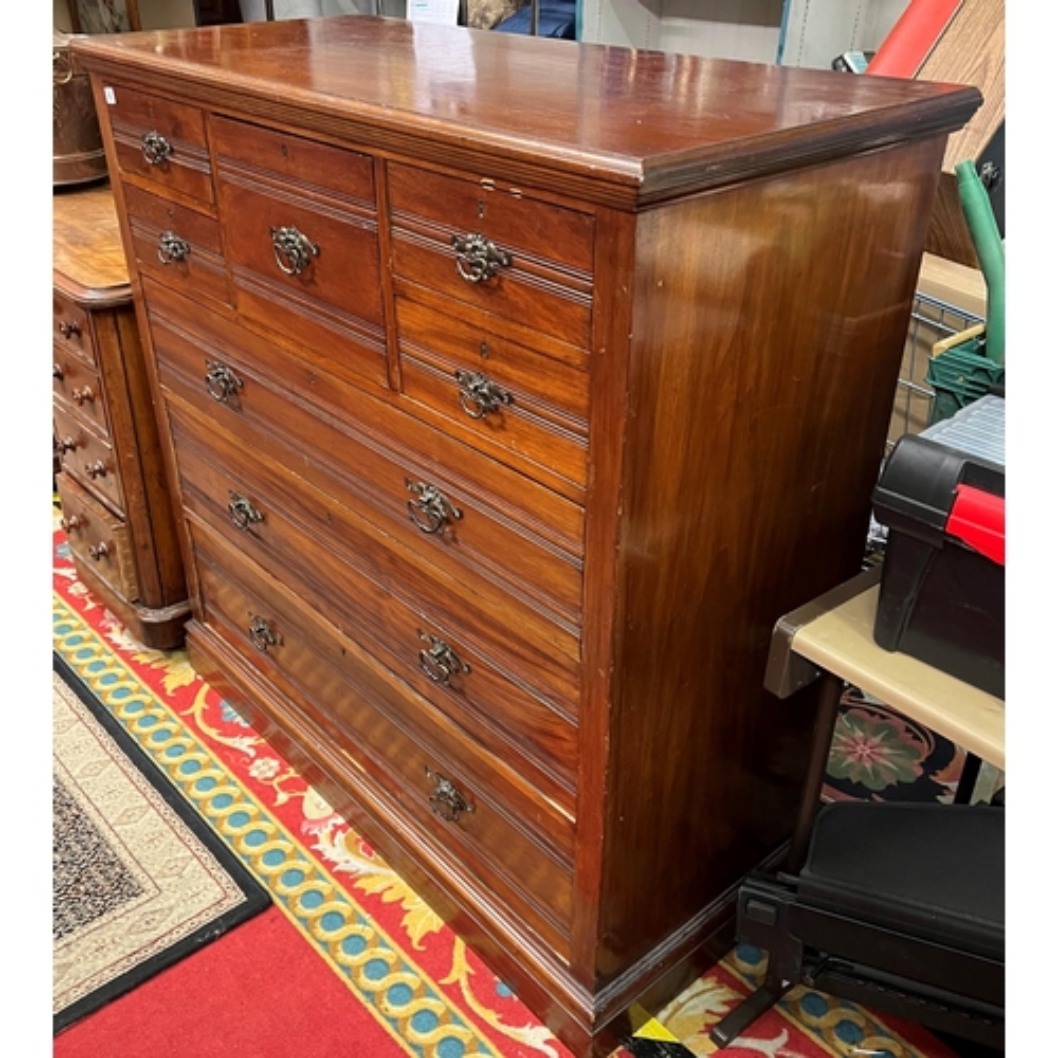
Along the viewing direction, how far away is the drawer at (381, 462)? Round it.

2.2 m

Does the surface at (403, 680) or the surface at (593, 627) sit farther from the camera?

The surface at (403, 680)

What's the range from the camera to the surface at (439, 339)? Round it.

2.0 m

